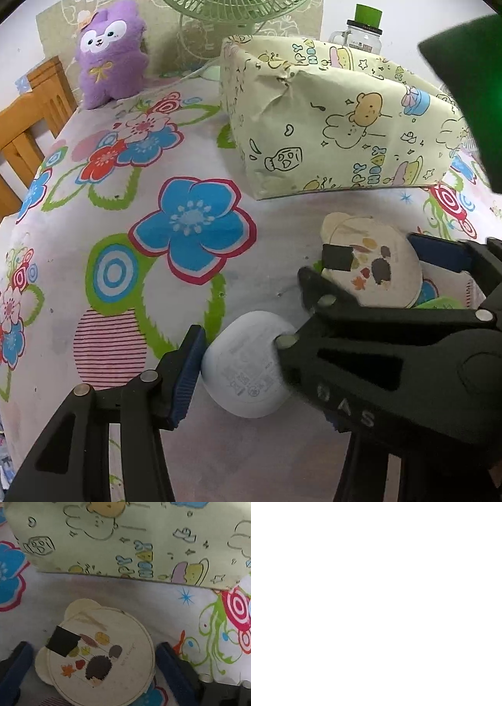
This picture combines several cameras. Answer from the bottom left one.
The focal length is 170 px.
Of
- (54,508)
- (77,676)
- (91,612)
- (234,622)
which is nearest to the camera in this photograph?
(54,508)

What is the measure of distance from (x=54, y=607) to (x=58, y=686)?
0.201 ft

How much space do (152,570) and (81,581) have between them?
0.059 metres

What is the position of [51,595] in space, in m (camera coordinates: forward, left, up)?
(0.125, 0.060, 0.007)

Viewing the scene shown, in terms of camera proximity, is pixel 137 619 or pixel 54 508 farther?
pixel 137 619

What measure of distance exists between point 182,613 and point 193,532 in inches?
2.82

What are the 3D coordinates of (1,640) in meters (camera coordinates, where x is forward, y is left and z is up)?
(0.101, 0.096, -0.031)

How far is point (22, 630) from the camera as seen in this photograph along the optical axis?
0.355ft

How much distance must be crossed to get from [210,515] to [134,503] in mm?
43

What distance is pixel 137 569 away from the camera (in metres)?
0.122

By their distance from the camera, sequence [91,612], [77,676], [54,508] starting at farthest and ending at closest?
[91,612] → [77,676] → [54,508]

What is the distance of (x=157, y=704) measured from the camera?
0.104 meters

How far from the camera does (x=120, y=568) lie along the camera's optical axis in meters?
0.122

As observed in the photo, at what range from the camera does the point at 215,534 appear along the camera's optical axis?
8.6cm

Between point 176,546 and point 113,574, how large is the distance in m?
0.055

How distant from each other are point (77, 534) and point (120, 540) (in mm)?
26

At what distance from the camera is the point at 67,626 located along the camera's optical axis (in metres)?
0.109

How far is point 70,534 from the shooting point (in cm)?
8.8

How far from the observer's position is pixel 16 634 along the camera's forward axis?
0.106m

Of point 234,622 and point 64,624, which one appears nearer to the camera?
point 64,624

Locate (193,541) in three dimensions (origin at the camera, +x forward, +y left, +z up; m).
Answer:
(0.093, -0.045, 0.038)

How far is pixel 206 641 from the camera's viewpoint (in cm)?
13.1

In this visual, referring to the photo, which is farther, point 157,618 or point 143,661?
point 157,618
